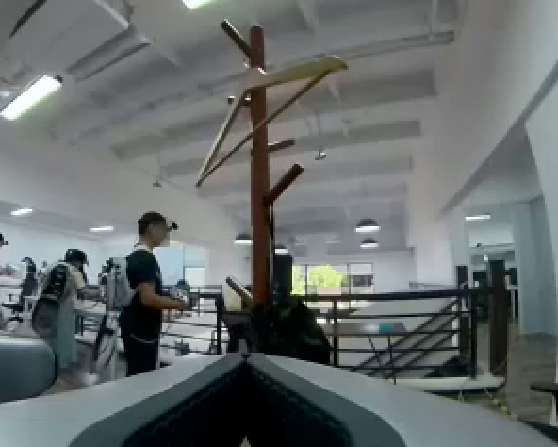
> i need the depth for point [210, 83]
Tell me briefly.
Roughly 3.0 metres.
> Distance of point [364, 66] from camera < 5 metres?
yes
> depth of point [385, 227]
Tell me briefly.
5.1 metres from the camera.
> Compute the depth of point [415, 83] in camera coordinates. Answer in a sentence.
The camera is 3.3 metres from point [415, 83].
